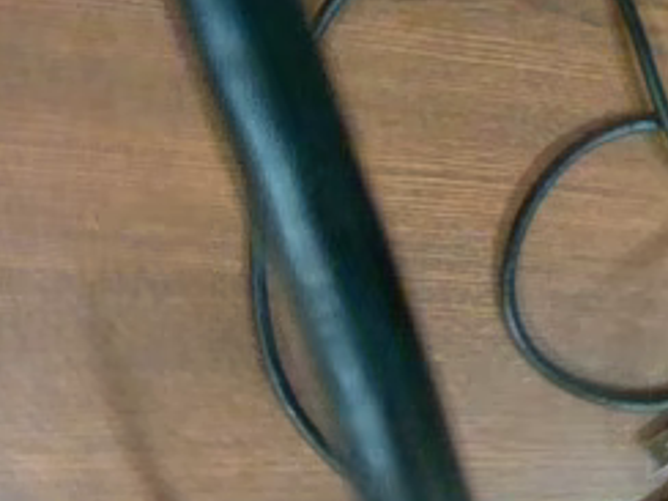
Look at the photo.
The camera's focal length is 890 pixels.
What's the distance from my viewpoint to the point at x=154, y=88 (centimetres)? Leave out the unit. 32.1
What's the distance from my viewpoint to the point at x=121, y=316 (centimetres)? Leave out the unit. 31.9
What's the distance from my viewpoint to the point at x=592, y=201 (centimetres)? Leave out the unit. 32.7
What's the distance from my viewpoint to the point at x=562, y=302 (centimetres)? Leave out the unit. 32.6
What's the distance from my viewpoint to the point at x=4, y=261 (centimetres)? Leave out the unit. 31.8
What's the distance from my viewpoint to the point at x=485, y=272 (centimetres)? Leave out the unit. 32.5
